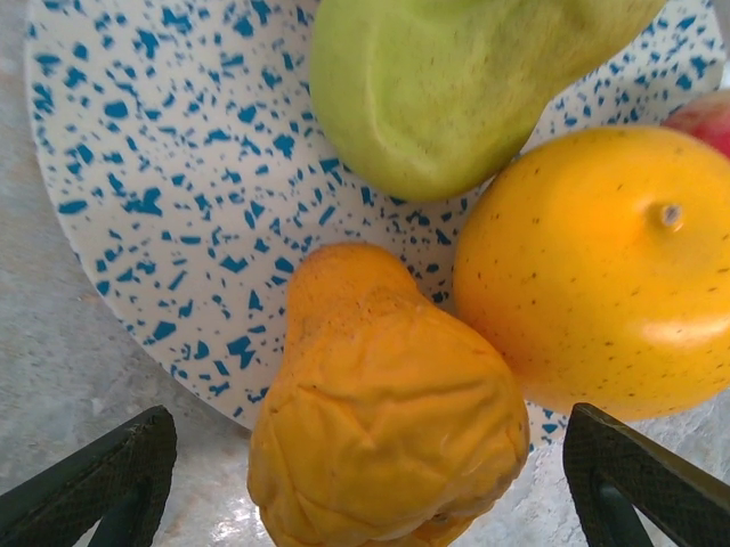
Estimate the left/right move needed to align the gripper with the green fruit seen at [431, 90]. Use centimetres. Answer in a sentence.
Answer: The left-right offset of the green fruit seen at [431, 90] with respect to the end effector is 1.4 centimetres to the right.
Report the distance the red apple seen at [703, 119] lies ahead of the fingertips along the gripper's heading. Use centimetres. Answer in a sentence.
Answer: The gripper's remaining advance to be level with the red apple seen at [703, 119] is 7.9 centimetres.
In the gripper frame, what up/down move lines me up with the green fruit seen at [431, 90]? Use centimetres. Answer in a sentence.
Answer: The gripper's vertical error to the green fruit seen at [431, 90], expressed in its own frame, is 6.4 centimetres up.
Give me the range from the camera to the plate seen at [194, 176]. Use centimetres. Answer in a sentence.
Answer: Along the camera's viewing axis, the plate seen at [194, 176] is 13.9 centimetres out.
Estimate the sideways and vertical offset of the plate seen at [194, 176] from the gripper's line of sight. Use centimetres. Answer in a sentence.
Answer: Depth aside, aligning with the plate seen at [194, 176] needs a move of 5.5 centimetres to the left and 3.7 centimetres up.
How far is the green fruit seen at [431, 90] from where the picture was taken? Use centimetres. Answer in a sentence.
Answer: The camera is separated from the green fruit seen at [431, 90] by 10.2 centimetres.
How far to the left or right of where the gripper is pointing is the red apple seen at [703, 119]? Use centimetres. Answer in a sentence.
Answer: Taken left-right from the claw, the red apple seen at [703, 119] is located 10.7 centimetres to the right.
